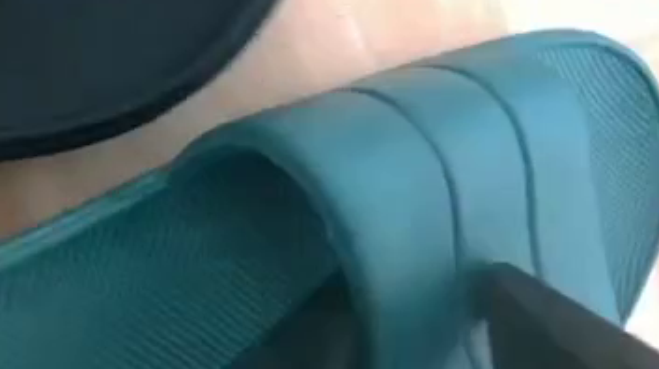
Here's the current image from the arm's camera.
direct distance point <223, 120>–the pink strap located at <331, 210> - not found
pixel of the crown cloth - not in this picture
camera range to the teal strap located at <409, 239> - 97 millimeters
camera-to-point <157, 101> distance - 108 millimeters
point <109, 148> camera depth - 124 millimeters
